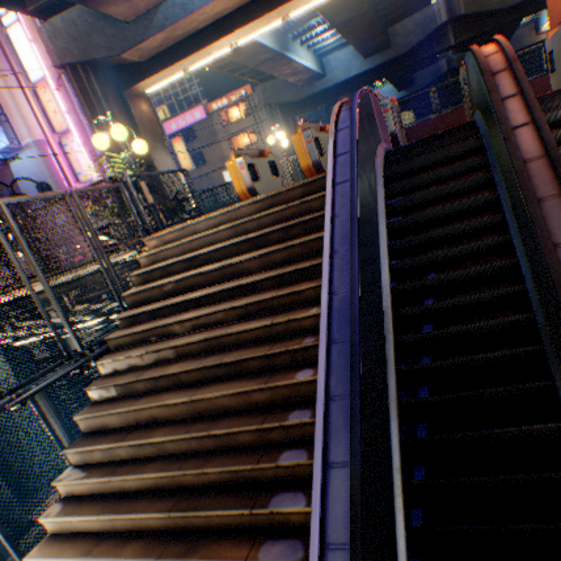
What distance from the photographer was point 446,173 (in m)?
5.95

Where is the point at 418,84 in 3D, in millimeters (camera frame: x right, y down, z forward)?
(18447, -25273, 57057)

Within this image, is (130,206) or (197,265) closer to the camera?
(197,265)

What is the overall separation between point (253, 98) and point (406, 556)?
53.3 meters

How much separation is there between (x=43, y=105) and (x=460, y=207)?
3512 cm

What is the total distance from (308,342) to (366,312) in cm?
93

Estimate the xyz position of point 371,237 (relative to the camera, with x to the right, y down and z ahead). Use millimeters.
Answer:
(1102, -478, 4993)

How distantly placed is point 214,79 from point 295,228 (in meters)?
83.3

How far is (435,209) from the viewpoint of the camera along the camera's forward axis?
18.2 feet

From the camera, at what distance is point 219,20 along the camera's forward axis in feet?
58.3

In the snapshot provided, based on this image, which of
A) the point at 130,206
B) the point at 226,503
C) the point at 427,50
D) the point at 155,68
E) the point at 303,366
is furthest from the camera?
the point at 427,50

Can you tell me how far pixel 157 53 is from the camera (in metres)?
18.9

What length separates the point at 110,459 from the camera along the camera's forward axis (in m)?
5.36

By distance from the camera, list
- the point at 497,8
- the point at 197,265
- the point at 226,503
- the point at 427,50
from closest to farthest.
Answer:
the point at 226,503 < the point at 197,265 < the point at 497,8 < the point at 427,50

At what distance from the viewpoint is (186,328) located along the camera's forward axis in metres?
6.13

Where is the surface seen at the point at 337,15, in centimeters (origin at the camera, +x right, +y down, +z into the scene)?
(319, -1386, 2390)

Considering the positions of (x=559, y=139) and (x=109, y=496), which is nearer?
(x=109, y=496)

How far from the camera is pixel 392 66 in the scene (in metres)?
35.6

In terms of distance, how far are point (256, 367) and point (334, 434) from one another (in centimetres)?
195

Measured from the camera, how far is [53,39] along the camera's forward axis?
18981mm

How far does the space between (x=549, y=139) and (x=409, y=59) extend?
3587 centimetres

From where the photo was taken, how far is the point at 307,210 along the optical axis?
6480 millimetres

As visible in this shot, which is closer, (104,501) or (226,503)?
(226,503)
